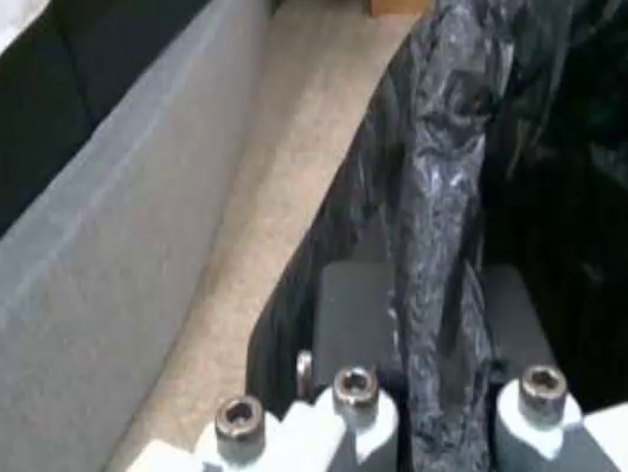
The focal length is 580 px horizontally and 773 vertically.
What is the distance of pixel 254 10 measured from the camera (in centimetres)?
88.8

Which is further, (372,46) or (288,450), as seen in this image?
(372,46)

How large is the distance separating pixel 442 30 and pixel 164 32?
1.820ft

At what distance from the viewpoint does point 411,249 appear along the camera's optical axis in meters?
0.105

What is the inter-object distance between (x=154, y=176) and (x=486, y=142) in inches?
19.14

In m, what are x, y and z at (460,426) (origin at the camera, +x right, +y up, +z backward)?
(0.024, -0.024, -0.093)

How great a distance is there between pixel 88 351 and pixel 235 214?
292mm

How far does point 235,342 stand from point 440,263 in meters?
0.511

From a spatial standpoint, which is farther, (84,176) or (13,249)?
(84,176)

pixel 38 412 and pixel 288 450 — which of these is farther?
pixel 38 412

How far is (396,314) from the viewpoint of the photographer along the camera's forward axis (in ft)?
0.346

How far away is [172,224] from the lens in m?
0.593

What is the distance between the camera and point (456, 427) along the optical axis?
0.093 m

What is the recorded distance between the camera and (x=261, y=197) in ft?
2.488

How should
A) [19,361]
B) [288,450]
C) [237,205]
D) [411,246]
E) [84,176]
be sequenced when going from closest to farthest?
1. [288,450]
2. [411,246]
3. [19,361]
4. [84,176]
5. [237,205]

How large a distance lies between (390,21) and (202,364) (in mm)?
671

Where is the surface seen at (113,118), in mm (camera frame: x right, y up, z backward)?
(-185, 82, -548)

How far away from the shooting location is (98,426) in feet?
1.632

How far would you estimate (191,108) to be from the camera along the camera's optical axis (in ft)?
2.102

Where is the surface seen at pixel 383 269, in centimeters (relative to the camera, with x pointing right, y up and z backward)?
(1.4, -0.5, -11.5)

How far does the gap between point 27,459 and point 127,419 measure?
112 millimetres

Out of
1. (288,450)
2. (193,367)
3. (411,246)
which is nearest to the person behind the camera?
(288,450)

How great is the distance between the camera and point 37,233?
44.6 centimetres
